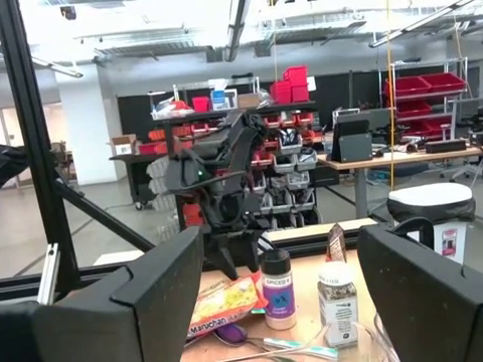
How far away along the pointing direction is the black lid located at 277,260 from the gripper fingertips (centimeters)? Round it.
Approx. 30 cm
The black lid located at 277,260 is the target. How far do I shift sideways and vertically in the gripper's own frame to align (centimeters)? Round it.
Right: 3 cm, then down: 21 cm
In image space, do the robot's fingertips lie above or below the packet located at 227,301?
Above
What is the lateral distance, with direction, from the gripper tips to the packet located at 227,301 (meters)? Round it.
Left: 0.04 m
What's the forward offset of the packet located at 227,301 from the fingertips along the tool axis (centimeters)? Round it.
Approx. 31 cm
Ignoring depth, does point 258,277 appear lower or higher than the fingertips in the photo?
Lower
